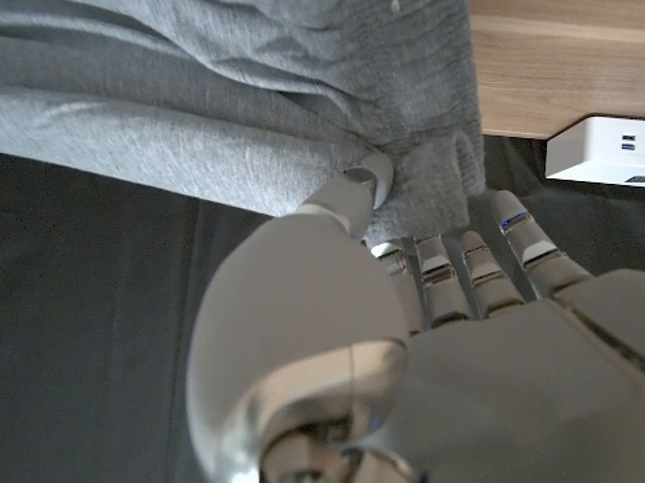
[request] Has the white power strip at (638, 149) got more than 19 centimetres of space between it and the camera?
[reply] yep
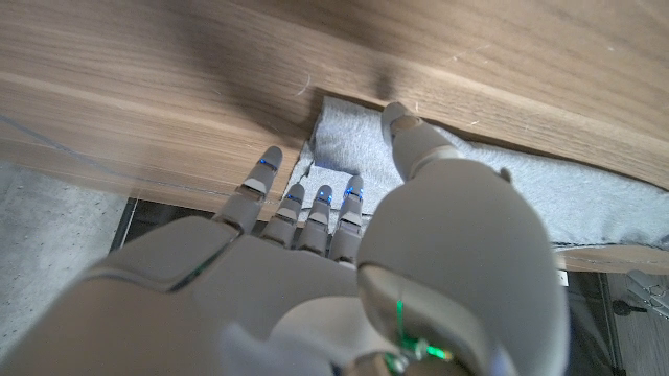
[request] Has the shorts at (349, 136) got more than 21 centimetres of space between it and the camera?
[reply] nope
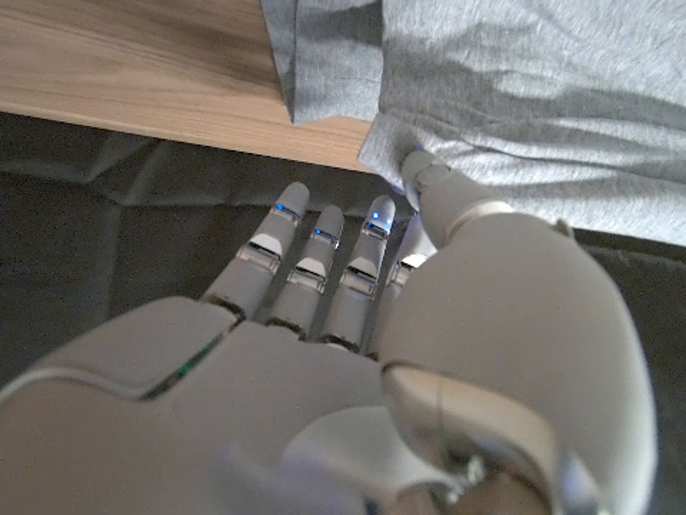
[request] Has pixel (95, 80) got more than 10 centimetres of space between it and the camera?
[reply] yep
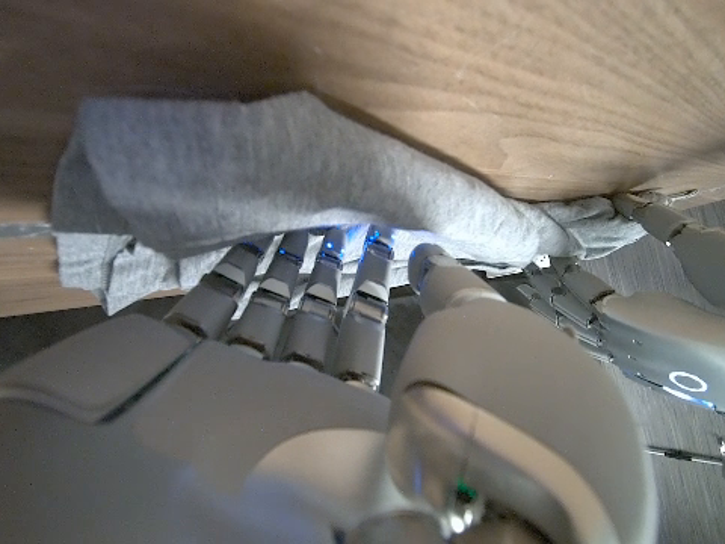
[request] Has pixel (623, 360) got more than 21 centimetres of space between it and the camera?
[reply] yep
